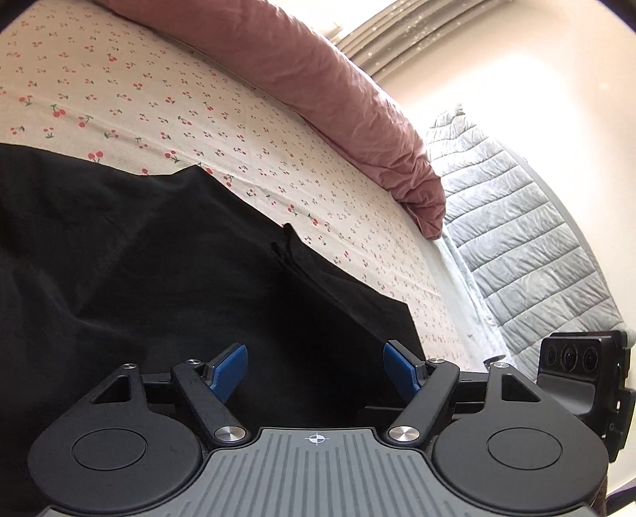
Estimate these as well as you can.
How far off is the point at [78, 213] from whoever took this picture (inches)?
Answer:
4.8in
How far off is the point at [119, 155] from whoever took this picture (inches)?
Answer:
7.0in
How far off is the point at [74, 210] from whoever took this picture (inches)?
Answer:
4.7in
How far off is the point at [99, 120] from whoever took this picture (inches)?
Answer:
6.8in
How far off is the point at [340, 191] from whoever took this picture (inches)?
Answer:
21.2in
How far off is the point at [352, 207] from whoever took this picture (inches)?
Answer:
21.4in
